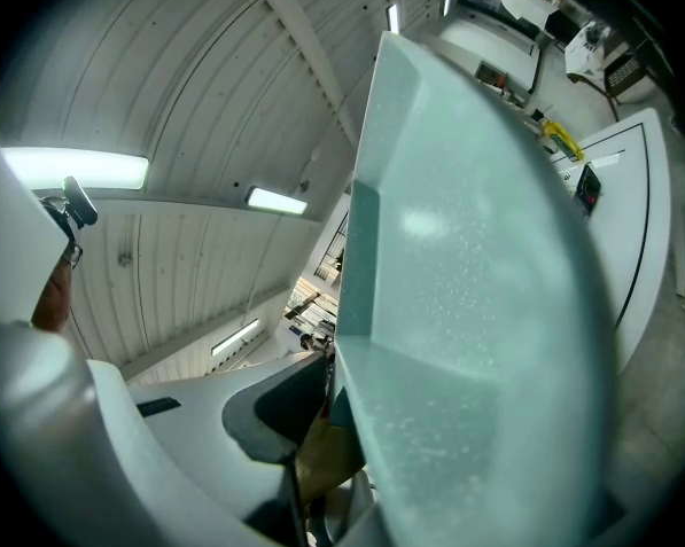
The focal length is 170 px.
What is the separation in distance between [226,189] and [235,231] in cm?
61.6

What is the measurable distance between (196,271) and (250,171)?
136.8cm

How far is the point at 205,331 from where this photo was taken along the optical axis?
7.307 feet

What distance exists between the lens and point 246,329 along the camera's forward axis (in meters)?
2.977

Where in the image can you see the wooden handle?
(325,455)

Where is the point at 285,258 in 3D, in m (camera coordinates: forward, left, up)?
(3.766, 1.285, 0.330)

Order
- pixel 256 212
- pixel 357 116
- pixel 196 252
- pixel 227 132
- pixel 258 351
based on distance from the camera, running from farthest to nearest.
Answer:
1. pixel 258 351
2. pixel 357 116
3. pixel 256 212
4. pixel 196 252
5. pixel 227 132

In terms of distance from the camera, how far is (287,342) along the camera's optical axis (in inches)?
190.70

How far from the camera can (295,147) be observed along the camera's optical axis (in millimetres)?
2080

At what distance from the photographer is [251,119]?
4.250ft

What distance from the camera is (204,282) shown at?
6.551 feet

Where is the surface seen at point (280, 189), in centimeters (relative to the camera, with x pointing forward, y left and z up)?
(238.5, 94.5, 125.9)

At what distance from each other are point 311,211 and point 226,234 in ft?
6.618

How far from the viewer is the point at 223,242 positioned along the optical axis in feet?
6.501

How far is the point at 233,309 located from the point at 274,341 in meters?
2.205

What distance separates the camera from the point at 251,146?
1522 millimetres

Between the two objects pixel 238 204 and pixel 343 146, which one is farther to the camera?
pixel 343 146

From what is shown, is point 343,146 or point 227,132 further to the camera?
point 343,146
